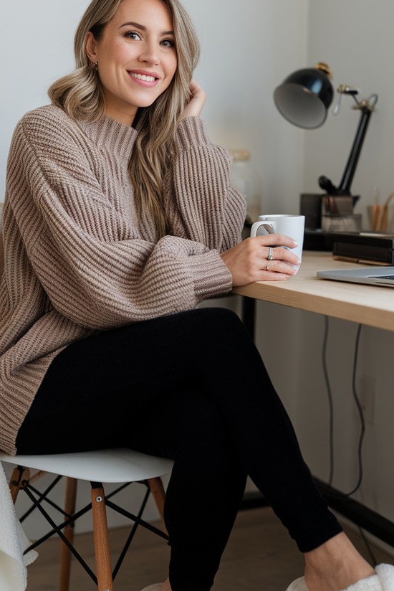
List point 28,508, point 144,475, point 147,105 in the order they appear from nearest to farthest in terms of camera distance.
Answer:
point 144,475, point 147,105, point 28,508

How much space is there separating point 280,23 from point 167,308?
1.18 metres

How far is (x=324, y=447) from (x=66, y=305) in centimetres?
109

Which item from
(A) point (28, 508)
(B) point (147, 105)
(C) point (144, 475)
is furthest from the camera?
(A) point (28, 508)

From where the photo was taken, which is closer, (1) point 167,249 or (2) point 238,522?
(1) point 167,249

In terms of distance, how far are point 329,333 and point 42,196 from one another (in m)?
1.05

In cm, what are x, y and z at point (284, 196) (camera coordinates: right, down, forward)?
(25, -28, 207)

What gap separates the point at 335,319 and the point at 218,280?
834 mm

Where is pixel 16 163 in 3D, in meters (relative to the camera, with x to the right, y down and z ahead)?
(-0.31, -0.23, 1.23)

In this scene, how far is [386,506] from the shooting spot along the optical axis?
1.78 m

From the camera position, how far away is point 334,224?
1692mm

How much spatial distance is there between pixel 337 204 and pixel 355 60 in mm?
409

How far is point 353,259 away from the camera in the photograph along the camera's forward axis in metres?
1.39

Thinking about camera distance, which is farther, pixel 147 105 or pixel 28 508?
pixel 28 508

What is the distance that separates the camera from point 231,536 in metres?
1.86

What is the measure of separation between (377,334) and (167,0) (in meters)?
0.92

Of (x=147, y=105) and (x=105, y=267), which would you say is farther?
(x=147, y=105)

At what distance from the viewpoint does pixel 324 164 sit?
2.00 metres

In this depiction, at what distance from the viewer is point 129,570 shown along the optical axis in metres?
1.69

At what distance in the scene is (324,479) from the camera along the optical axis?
6.69 feet

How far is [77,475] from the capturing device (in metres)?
1.11

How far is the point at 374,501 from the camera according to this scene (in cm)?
183

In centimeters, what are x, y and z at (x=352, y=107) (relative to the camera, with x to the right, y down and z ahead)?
(37, -45, 174)
